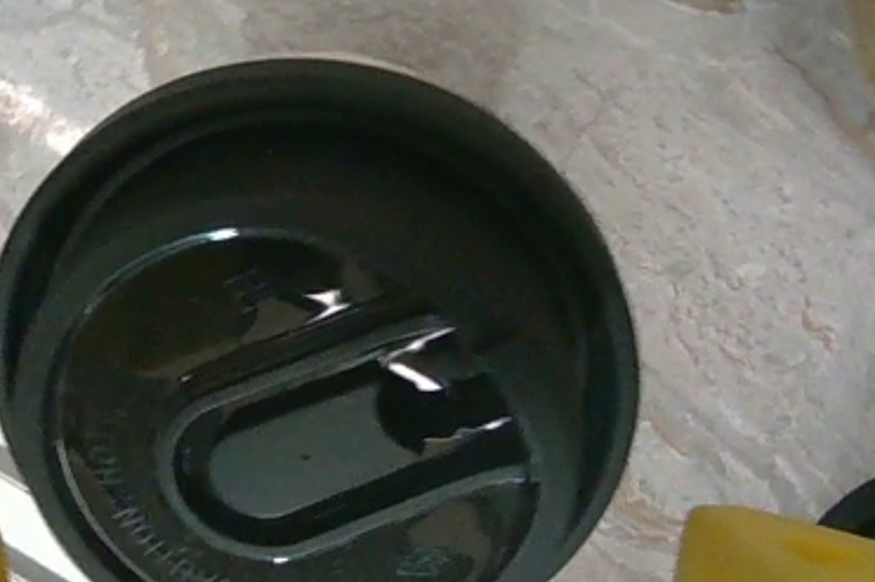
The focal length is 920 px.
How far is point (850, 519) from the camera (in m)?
0.238
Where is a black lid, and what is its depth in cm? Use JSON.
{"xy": [307, 397], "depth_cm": 11.1}
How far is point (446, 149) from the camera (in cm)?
11.2
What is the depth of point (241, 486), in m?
0.115
